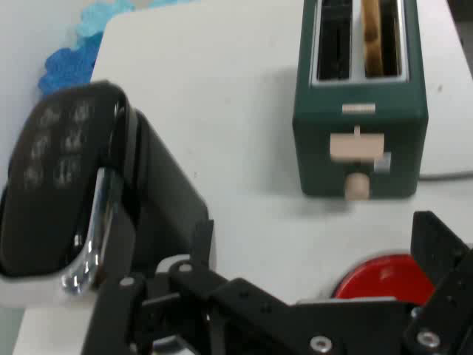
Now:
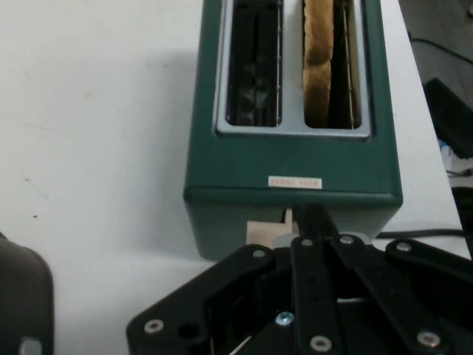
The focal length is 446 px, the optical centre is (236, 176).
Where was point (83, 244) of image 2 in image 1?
[225, 188]
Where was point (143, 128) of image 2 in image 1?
[261, 117]
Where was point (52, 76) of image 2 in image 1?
[201, 90]
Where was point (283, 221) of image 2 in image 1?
[353, 134]
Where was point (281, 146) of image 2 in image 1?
[351, 89]
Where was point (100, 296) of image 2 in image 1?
[237, 218]
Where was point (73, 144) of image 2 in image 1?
[216, 130]
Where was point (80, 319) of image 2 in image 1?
[225, 231]
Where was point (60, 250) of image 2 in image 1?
[210, 192]
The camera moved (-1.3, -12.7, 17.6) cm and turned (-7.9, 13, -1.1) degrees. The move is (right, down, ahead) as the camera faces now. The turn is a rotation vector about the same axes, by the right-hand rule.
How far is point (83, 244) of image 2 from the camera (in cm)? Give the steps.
In image 1: (225, 188)
Lens distortion: small
Without the rotation = (225, 188) rotated by (7.9, -13, 1.1) degrees = (121, 124)
Shift in y = 124 - 244 = -120 px
Pixels from centre = 124 - 176 = -52 px
Depth = (focal length * move down - pixels from centre * move ahead) / shift = (446 * (-12.7) - (-52) * 17.6) / (-120) = (-5664.2 - (-915.2)) / (-120) = -4749 / (-120) = 39.6 cm
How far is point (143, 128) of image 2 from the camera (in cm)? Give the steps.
In image 1: (261, 117)
Lens distortion: small
Without the rotation = (261, 117) rotated by (7.9, -13, 1.1) degrees = (160, 51)
Shift in y = 51 - 128 = -77 px
Pixels from centre = 51 - 176 = -125 px
Depth = (focal length * move down - pixels from centre * move ahead) / shift = (446 * (-12.7) - (-125) * 17.6) / (-77) = (-5664.2 - (-2200)) / (-77) = -3464.2 / (-77) = 45.0 cm
